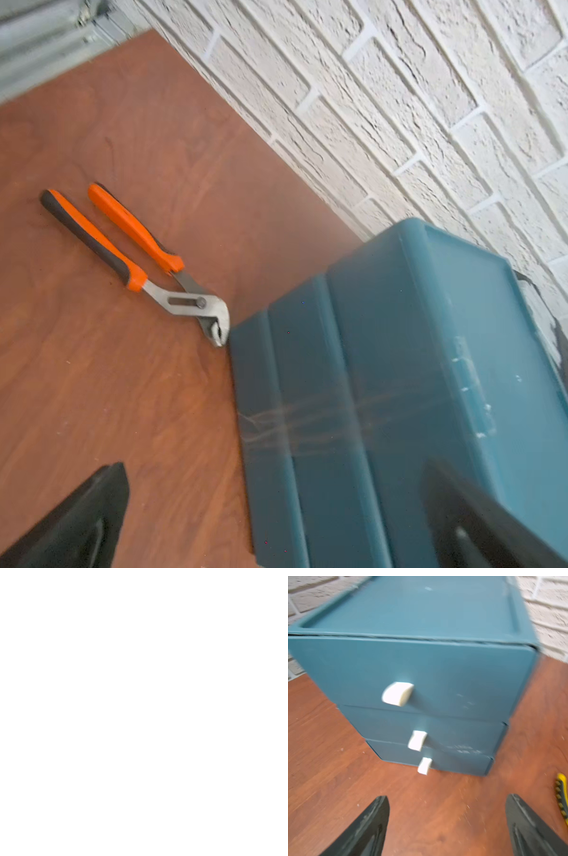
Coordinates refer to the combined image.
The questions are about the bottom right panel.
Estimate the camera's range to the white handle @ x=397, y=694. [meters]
Approx. 0.123 m

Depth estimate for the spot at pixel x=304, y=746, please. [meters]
Approx. 0.360 m

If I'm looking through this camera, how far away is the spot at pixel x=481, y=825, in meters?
Approx. 0.221 m

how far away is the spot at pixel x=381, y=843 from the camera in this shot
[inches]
Approx. 3.6 in

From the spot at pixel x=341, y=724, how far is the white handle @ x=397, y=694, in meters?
Approx. 0.308 m

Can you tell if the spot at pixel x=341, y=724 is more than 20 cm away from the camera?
Yep

